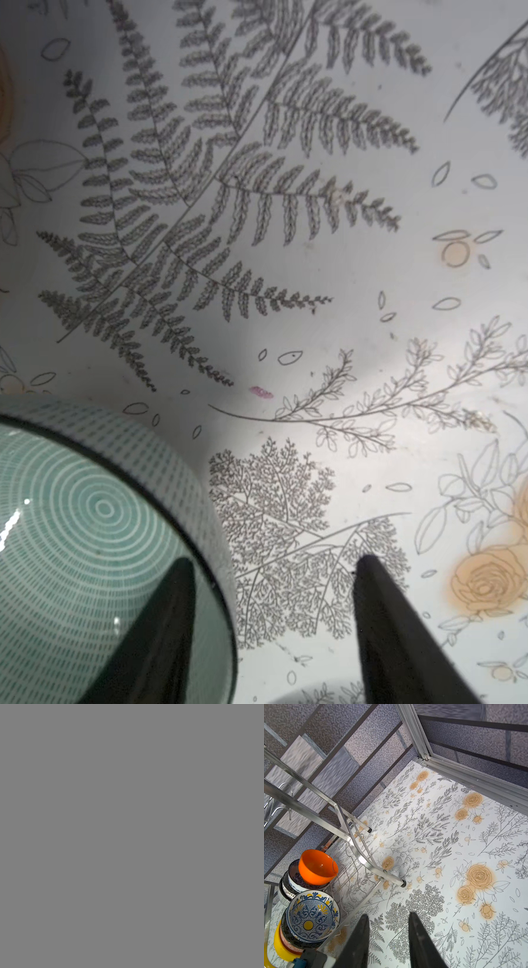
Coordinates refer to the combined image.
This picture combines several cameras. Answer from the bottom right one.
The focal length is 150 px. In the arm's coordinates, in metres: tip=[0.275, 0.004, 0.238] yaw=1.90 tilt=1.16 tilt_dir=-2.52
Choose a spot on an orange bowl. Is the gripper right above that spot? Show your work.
Orange bowl: pixel (316, 867)
Where the gripper would land: (463, 937)
Error right in the picture: about -0.354 m
Error up in the picture: about 0.172 m
Picture right, in the arm's axes = (cos(yaw), sin(yaw)) = (cos(1.90), sin(1.90)) = (-0.323, 0.946)
Picture up, in the arm's axes = (-sin(yaw), cos(yaw)) = (-0.946, -0.323)
Move = error right * picture right + error up * picture up = -0.354 * (-0.323, 0.946) + 0.172 * (-0.946, -0.323) = (-0.048, -0.390) m
New position = tip + move = (0.275, 0.004) + (-0.048, -0.390) = (0.227, -0.386) m
Distance to move = sqrt((-0.048)^2 + (-0.390)^2) = 0.393 m
Lined up (within 0.02 m)? 0.393 >= 0.02, so no
